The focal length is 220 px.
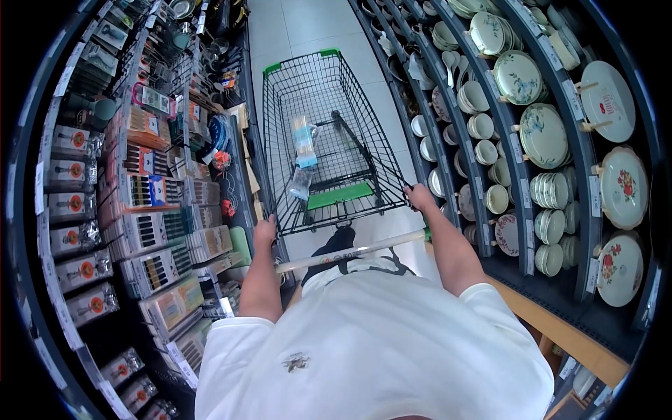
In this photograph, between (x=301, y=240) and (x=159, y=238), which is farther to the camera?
(x=301, y=240)

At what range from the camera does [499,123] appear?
55.1 centimetres

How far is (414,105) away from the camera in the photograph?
1.302m

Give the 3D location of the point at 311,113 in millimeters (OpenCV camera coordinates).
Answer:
(-140, -521, 1044)

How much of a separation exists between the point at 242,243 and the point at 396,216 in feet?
3.402

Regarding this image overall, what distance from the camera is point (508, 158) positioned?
555mm

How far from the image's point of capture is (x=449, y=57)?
2.479 feet

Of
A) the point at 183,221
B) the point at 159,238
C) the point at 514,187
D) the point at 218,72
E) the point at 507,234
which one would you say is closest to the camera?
the point at 159,238

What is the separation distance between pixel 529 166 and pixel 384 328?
737mm

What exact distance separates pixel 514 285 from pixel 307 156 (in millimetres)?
1098

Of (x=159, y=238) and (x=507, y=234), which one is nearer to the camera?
(x=159, y=238)

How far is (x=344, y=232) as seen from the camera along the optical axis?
4.278 ft

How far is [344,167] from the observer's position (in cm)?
111.9

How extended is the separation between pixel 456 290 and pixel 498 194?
2.427 feet

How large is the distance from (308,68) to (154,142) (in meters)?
0.751

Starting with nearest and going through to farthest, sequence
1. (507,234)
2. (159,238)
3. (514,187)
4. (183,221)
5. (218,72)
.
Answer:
(159,238) < (514,187) < (183,221) < (507,234) < (218,72)

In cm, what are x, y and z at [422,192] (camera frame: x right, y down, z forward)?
(25.4, -6.2, 61.5)

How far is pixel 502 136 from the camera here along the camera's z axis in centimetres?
56.1

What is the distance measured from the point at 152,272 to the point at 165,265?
6.5 cm

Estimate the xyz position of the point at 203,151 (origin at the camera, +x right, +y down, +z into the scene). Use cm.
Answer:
(-84.1, -38.8, 112.6)

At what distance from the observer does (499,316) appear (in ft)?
0.662

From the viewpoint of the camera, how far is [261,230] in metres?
0.638

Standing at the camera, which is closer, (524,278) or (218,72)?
(524,278)
